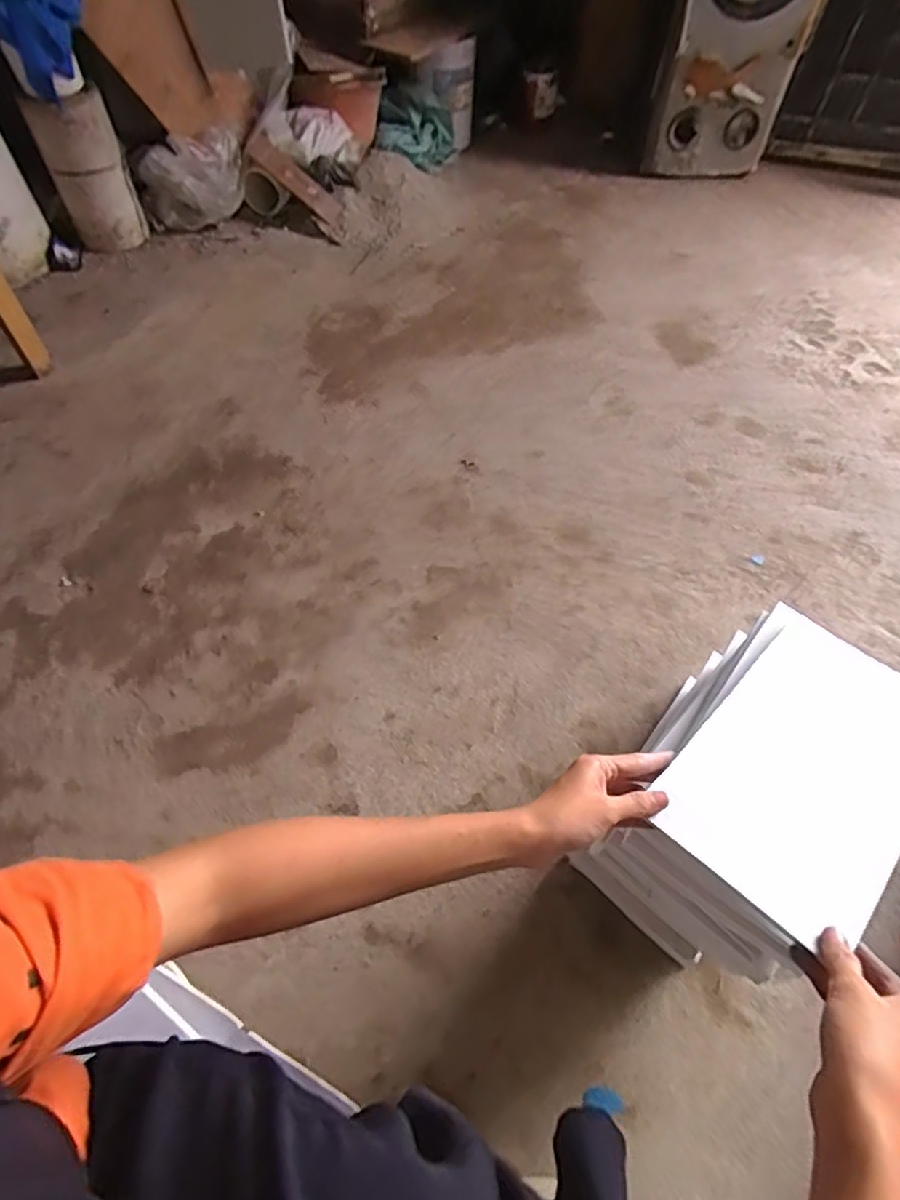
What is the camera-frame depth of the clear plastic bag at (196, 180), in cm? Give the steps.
Edge pixels: (137, 180), (243, 180)
True span across the line of sight ≈ 23.8 cm
Span in pixels = 243 − 137 = 106 px
Focal length ≈ 580 px
Distance = focal length × true span / span in pixels = 580 × 23.8 / 106 = 130.2 cm
